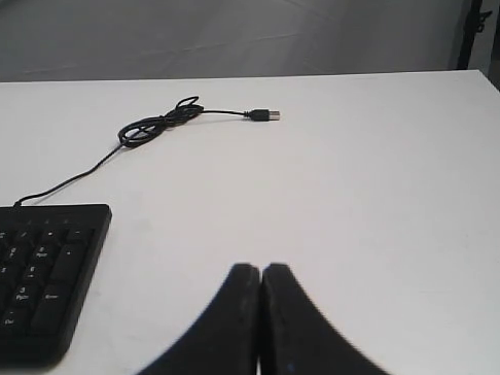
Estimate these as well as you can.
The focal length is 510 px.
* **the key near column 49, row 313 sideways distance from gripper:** 4.9in left.
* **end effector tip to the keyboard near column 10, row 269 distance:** 10.8in.
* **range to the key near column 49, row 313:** 12.2in.
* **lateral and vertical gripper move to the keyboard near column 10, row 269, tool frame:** 6.3in left; 3.9in down.
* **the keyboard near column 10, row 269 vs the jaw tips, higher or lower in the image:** Higher.
